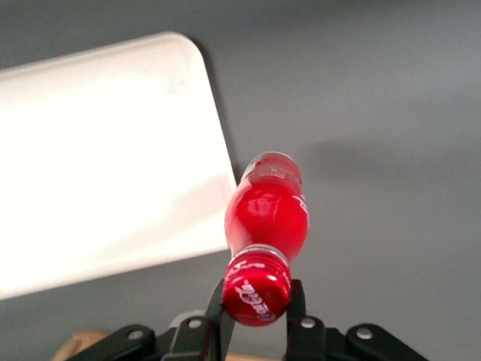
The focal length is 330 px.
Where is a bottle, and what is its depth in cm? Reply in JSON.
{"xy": [267, 211], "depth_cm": 17.8}
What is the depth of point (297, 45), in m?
0.374
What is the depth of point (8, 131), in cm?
37.9
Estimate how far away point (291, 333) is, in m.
0.104
